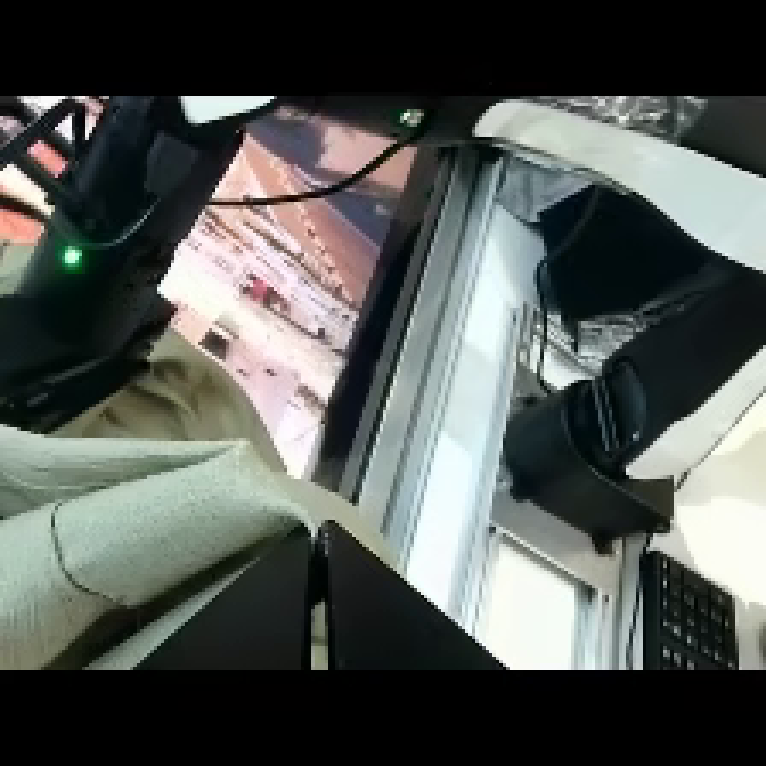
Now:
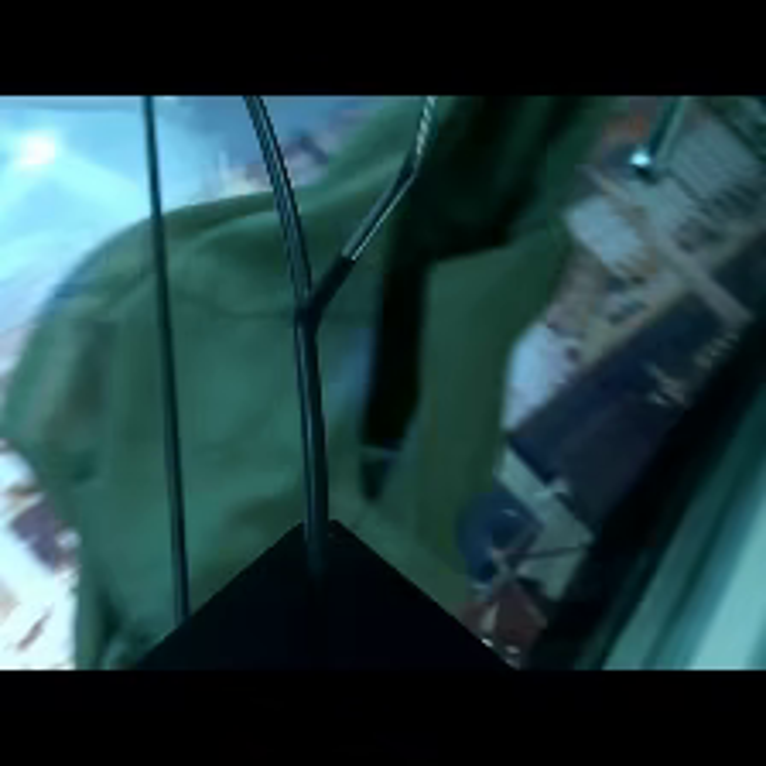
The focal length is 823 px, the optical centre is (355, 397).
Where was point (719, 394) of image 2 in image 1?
[370, 339]
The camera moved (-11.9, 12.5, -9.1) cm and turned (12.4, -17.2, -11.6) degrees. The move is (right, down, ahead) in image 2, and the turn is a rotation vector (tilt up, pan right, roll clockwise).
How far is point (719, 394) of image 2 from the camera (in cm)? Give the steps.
Same point in image 1: (370, 339)
Lens distortion: small
Without the rotation = (370, 339) rotated by (-12.4, 17.2, 11.6) degrees = (620, 551)
Parallax in y = 551 − 394 = 157 px
Pixels from centre = 551 − 397 = 154 px
Depth = (focal length × move down − pixels from centre × move ahead) ÷ parallax = (823 × 12.5 − 154 × (-9.1)) ÷ 157 = (10287.5 − (-1401.4)) ÷ 157 = 11688.9 ÷ 157 = 74.5 cm
